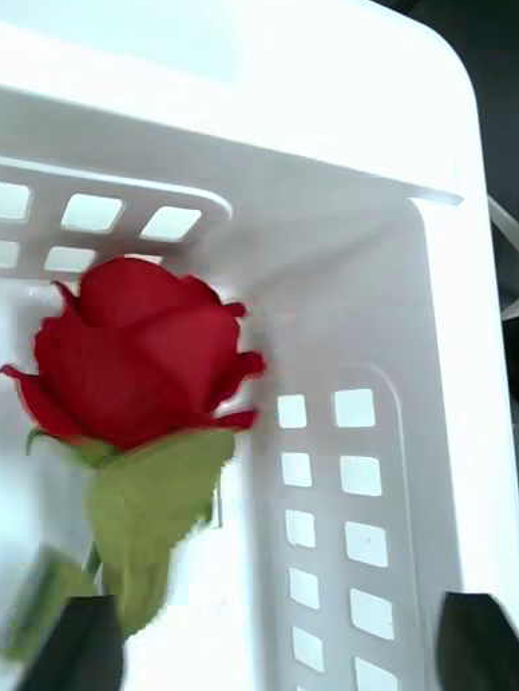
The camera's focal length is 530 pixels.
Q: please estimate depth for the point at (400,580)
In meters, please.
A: Its depth is about 0.176 m.
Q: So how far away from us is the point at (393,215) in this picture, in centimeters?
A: 17.3 cm.
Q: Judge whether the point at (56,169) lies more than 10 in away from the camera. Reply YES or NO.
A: NO
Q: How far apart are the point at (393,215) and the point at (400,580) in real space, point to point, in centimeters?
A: Just about 12.3 cm.
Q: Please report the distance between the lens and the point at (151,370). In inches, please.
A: The point at (151,370) sits about 7.4 in away.
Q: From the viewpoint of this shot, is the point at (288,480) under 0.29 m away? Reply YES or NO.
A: YES
